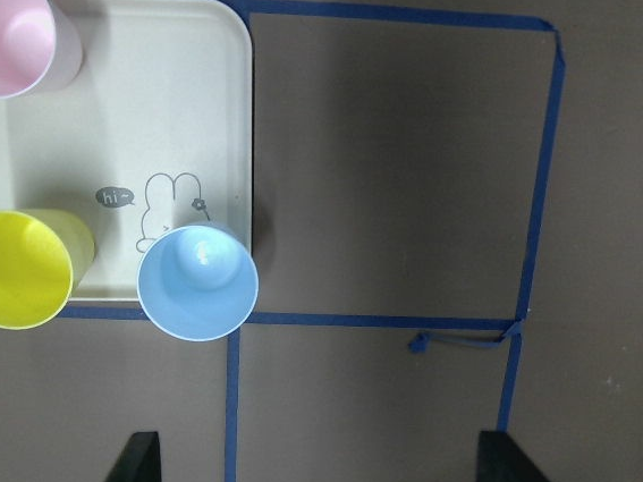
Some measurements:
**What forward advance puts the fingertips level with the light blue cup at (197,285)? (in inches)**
10.0 in

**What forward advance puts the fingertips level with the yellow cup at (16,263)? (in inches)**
8.7 in

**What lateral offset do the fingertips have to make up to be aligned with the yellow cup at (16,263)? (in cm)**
left 20.6 cm

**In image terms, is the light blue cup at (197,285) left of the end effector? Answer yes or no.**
yes

